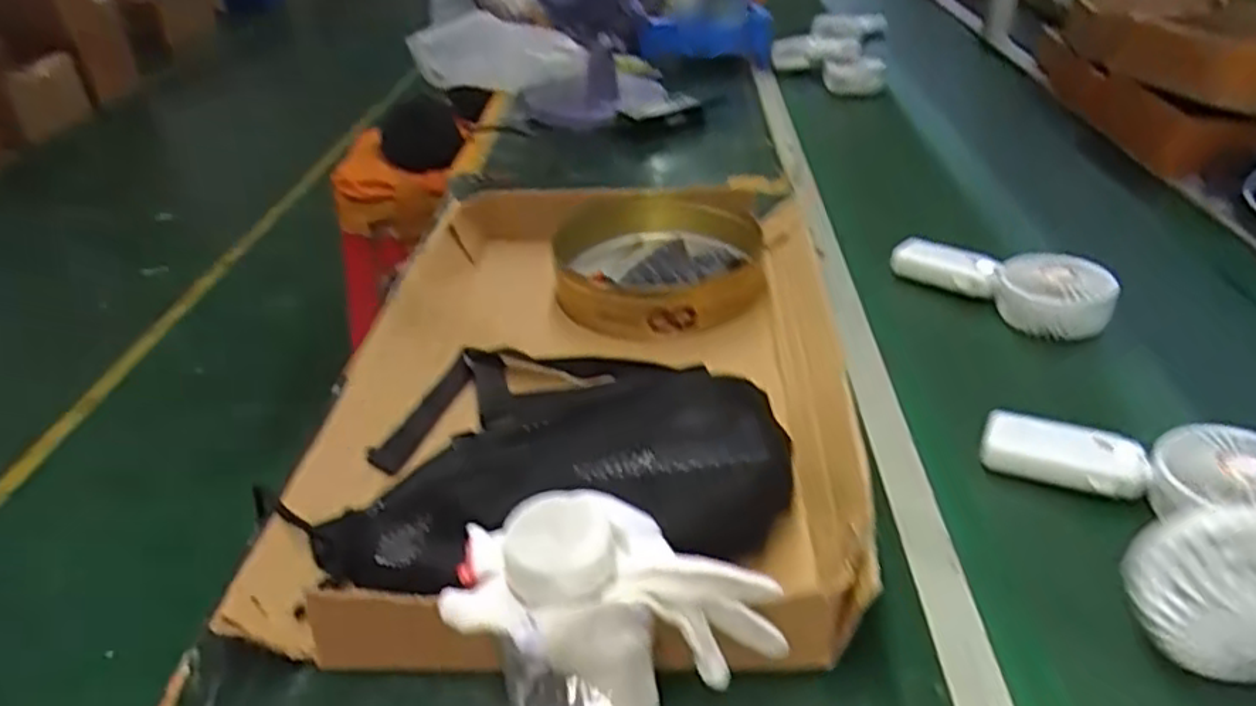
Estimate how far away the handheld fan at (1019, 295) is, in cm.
72.6
